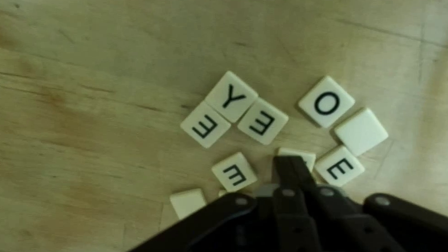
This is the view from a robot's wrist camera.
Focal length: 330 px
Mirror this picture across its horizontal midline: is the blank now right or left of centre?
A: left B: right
B
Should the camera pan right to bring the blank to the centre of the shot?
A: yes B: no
A
